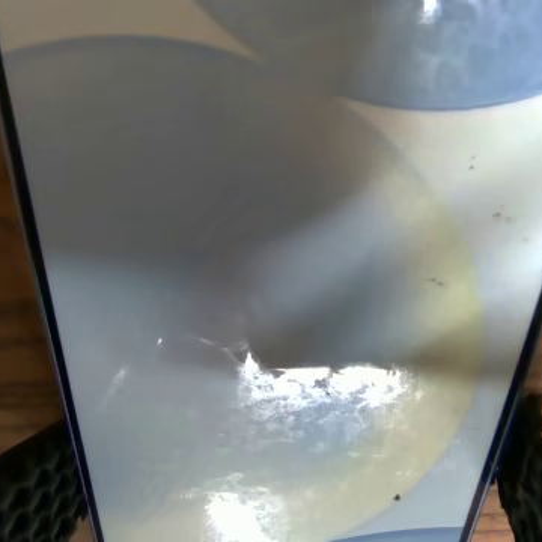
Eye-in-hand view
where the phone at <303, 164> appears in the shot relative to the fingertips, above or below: Above.
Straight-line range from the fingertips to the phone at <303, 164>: 5.6 centimeters.
